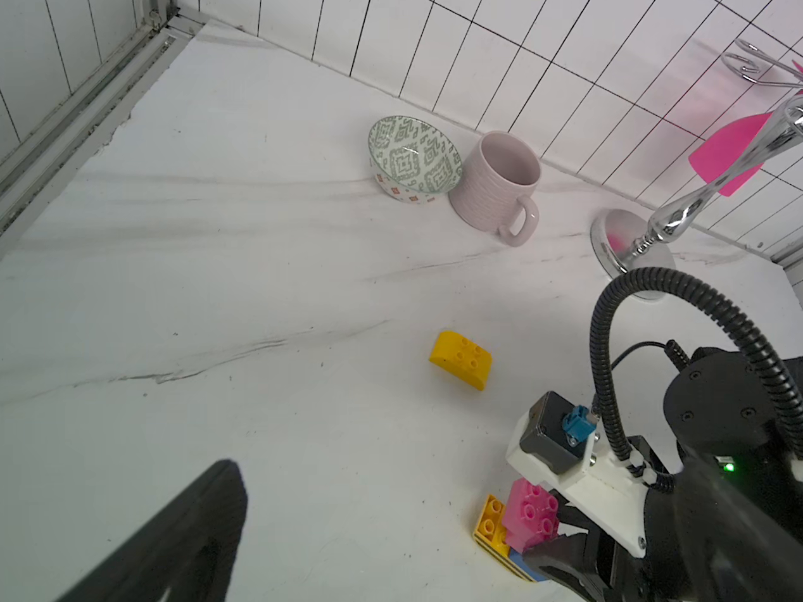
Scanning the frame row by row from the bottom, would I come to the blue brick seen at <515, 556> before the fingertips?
yes
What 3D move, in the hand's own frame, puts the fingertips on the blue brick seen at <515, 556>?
right: 5.0 cm, then down: 27.2 cm, then forward: 13.2 cm
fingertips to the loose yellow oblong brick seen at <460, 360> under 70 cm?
yes
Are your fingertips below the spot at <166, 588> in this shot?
no
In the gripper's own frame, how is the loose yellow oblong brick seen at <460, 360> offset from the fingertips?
right: 1.0 cm, then down: 20.3 cm, then forward: 26.5 cm
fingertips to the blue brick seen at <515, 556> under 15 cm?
no
